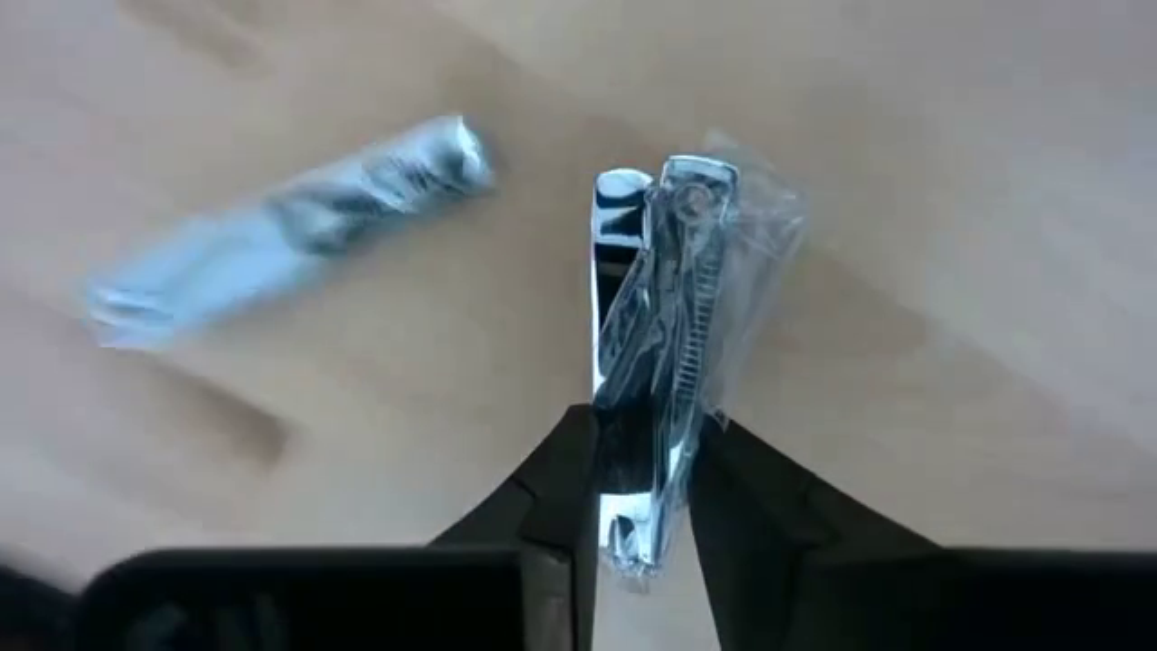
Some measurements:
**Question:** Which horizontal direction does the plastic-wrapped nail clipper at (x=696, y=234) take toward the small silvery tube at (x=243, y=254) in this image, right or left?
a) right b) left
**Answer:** b

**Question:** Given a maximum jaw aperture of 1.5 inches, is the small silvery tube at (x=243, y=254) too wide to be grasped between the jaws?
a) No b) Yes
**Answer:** a

